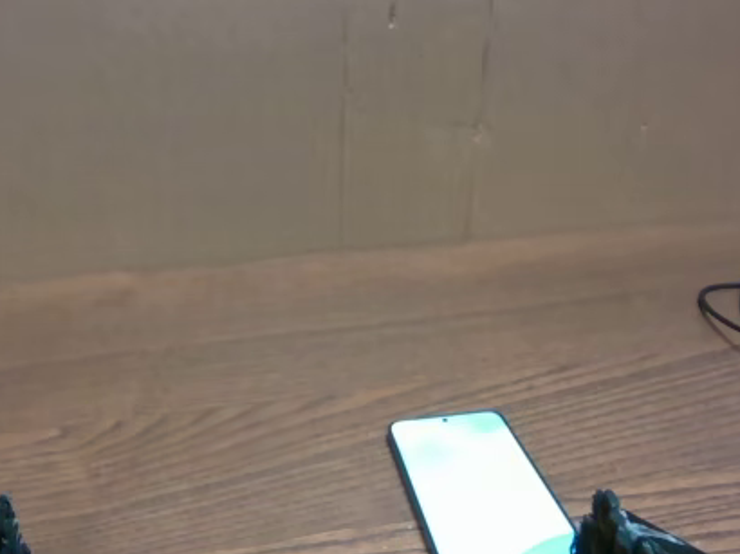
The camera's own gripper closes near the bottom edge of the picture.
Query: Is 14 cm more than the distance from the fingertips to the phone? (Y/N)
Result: N
